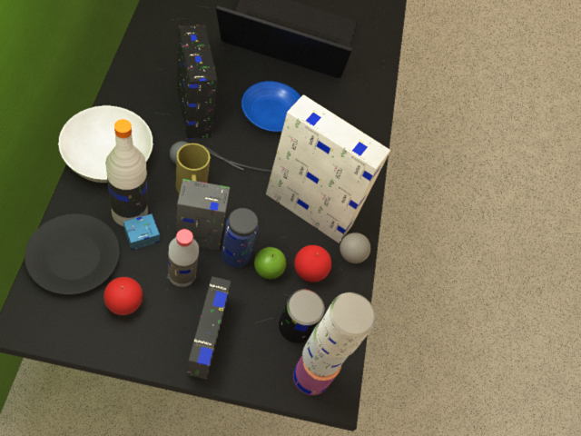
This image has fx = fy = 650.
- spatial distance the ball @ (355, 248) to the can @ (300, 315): 0.2 m
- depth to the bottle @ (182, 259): 1.2 m
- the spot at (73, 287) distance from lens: 1.3 m
